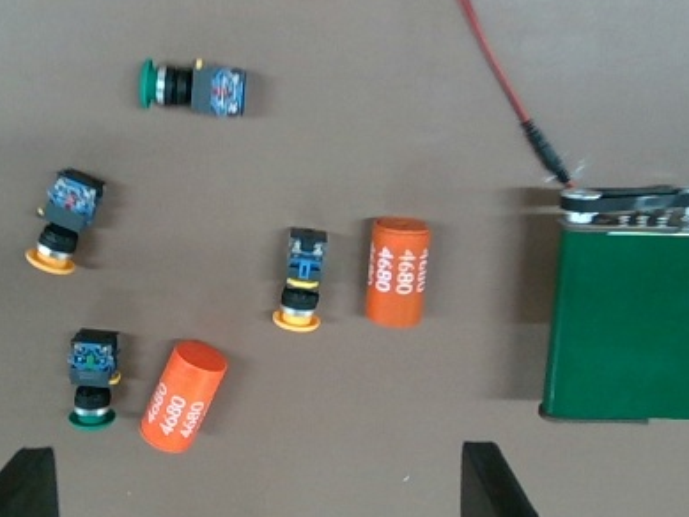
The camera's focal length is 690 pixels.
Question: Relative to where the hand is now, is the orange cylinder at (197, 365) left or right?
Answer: left

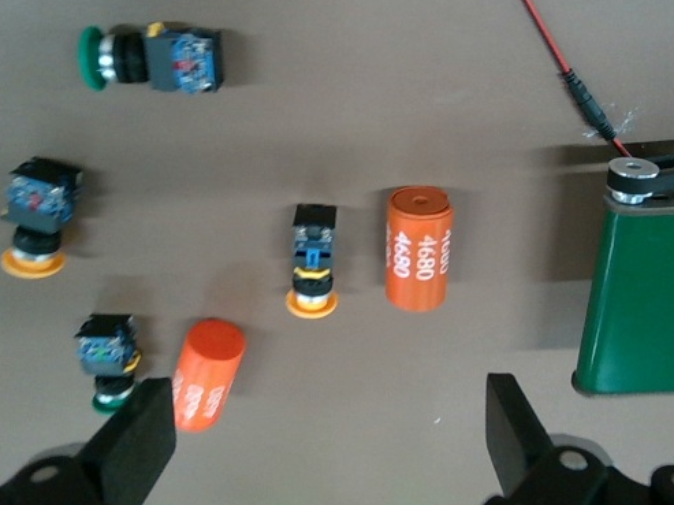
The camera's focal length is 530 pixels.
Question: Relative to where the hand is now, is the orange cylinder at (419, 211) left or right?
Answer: right

